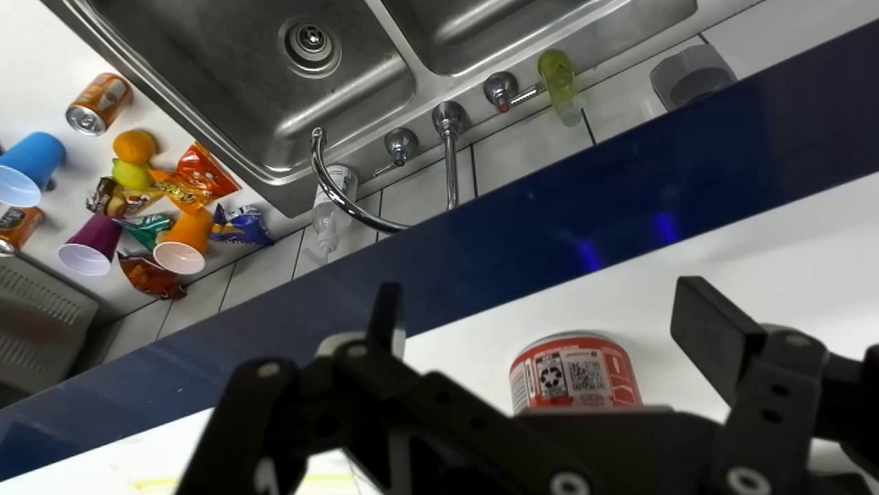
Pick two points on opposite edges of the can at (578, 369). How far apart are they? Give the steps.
Actual size ≈ 5.3 cm
Edges: (510, 373), (632, 367)
Apparent size = √((632 − 510)² + (373 − 367)²) = 122 px
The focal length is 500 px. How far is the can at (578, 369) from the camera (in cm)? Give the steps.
Distance from the camera = focal length × actual size ÷ apparent size = 500 × 5.3 ÷ 122 = 21.7 cm
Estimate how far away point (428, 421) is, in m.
0.086
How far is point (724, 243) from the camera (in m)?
0.185
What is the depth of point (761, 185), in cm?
18.1
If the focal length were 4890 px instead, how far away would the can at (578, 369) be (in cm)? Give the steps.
Distance from the camera = focal length × actual size ÷ apparent size = 4890 × 5.3 ÷ 122 = 212.4 cm
